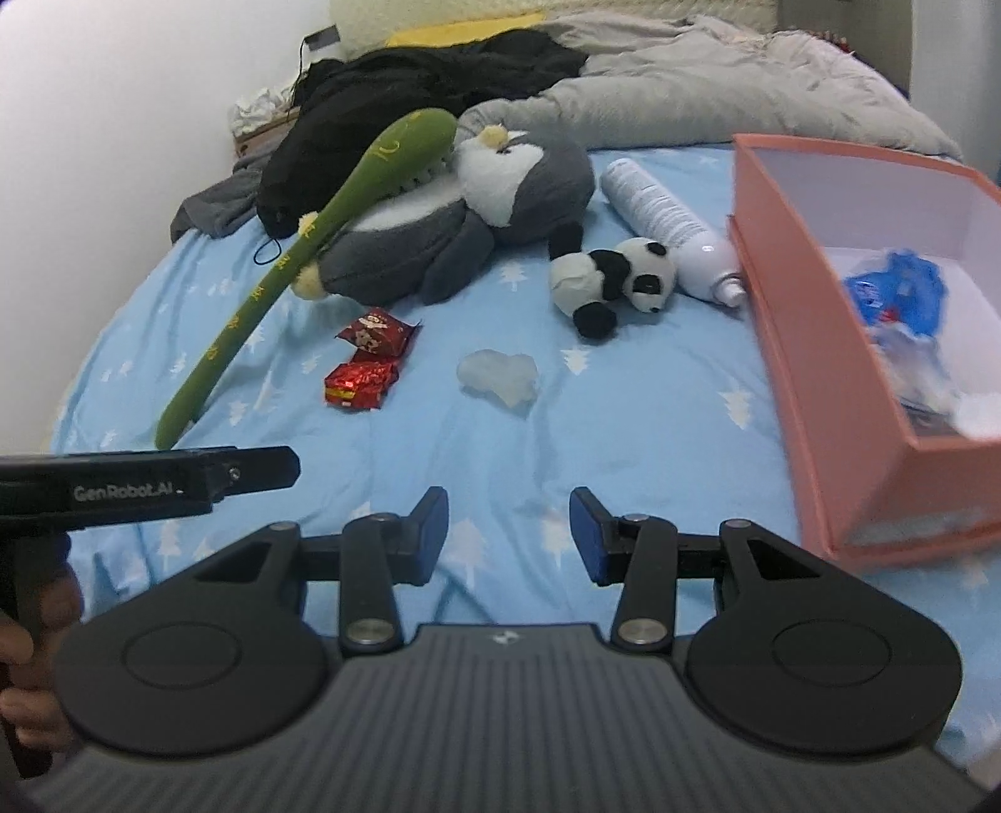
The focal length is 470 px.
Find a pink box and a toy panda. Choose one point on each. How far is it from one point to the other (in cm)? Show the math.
Pink box: at (881, 495), depth ≈ 13.7 cm
Toy panda: at (637, 272), depth ≈ 34.7 cm
Offset across the image ≈ 14.0 cm
Depth offset = 34.7 - 13.7 = 21.0 cm
Straight-line distance = sqrt(offset across the image^2 + depth offset^2) = sqrt(14.0^2 + 21.0^2) = 25.2 cm
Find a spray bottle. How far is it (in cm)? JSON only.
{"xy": [704, 255], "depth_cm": 33.9}
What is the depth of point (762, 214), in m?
0.292
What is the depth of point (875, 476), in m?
0.140
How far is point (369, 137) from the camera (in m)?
0.569
